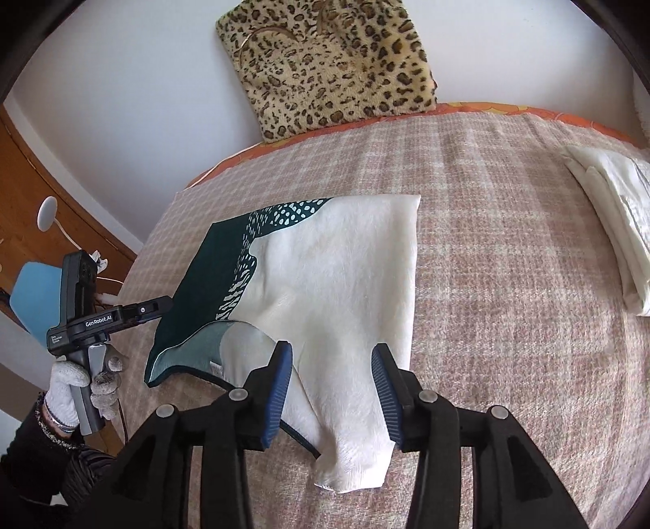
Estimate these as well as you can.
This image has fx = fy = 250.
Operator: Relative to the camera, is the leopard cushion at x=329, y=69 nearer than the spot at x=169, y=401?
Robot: No.
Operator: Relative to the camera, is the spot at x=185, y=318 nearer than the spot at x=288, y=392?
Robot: No.
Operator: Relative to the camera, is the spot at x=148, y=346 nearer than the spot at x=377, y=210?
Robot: No.
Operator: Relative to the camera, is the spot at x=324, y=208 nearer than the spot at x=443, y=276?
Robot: No.
